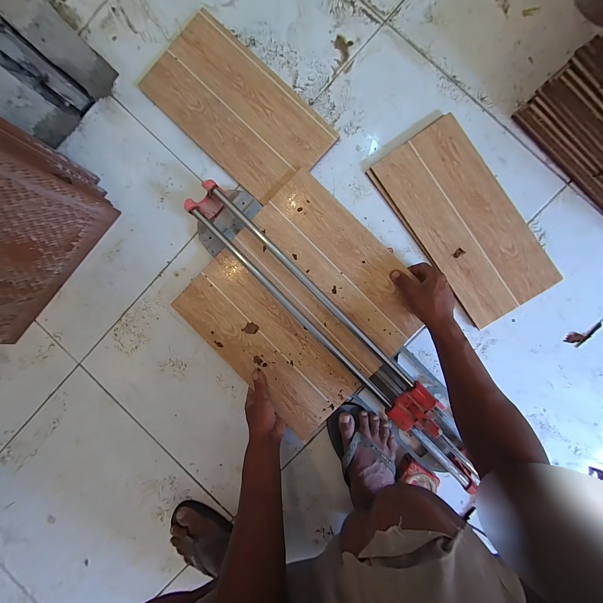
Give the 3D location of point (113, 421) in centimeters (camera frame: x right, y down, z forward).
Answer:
(-43.4, 27.7, 60.9)

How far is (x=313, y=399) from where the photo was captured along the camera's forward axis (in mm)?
543

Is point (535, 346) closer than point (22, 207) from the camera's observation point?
No

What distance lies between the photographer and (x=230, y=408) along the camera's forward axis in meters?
0.58

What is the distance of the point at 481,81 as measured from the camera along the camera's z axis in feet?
1.76

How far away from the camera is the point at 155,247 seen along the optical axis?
590 mm

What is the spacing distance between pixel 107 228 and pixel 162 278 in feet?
0.53

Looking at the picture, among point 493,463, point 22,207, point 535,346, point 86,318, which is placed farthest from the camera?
point 86,318

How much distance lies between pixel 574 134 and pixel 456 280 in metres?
0.32

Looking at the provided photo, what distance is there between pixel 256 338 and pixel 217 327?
0.09m

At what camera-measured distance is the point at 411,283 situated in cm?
47.9

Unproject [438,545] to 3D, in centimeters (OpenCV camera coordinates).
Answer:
(9.6, 17.1, 18.4)

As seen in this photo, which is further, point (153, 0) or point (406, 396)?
point (153, 0)

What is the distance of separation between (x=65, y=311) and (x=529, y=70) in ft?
3.66

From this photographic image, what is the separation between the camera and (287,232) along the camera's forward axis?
0.54 meters

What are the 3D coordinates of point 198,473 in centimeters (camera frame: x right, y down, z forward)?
(-23.3, 39.1, 59.7)

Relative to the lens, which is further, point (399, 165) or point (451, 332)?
point (399, 165)

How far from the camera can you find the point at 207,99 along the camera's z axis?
558 mm

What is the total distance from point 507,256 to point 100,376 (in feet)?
3.00

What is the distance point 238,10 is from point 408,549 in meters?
0.92

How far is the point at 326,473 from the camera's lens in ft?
1.89

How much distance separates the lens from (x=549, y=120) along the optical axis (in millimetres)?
484

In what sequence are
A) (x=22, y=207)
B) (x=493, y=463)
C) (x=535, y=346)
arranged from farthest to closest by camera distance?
(x=535, y=346)
(x=22, y=207)
(x=493, y=463)
